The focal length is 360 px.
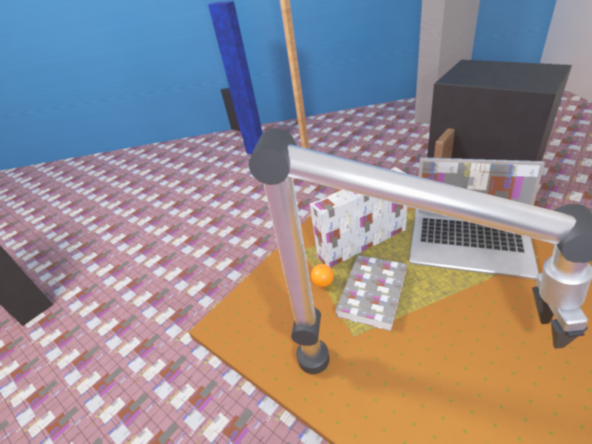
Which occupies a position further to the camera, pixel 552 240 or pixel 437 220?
pixel 437 220

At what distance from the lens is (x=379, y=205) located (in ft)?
3.257

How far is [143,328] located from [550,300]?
175.0 centimetres

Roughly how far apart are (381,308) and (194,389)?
3.369ft

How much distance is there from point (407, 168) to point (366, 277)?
181.5 cm

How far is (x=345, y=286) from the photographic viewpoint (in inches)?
36.82

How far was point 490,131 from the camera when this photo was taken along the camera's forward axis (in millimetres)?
1935

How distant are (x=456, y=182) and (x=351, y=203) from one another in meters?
0.342

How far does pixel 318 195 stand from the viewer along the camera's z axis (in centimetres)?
247.1

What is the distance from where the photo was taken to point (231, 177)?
9.315 ft

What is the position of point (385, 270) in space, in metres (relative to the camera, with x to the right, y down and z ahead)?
(0.239, 0.129, 0.957)

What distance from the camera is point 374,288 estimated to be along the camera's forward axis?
91.7cm

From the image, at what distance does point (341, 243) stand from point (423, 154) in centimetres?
196.3

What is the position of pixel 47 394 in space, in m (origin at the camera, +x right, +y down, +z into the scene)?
(-1.097, 0.764, 1.590)

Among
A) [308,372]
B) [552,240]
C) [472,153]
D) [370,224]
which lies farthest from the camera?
[472,153]

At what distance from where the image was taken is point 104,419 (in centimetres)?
146.4

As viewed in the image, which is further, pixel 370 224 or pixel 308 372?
pixel 370 224

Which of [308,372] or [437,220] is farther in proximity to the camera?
[437,220]

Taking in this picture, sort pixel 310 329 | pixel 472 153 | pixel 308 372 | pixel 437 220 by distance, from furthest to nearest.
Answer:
pixel 472 153 > pixel 437 220 > pixel 308 372 > pixel 310 329

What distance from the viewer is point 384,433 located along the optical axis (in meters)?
0.682

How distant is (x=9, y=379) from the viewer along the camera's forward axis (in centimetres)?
167.8

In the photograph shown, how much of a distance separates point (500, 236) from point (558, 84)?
1214 millimetres

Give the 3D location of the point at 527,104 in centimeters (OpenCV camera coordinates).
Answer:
(113.3, -57.3, 175.7)
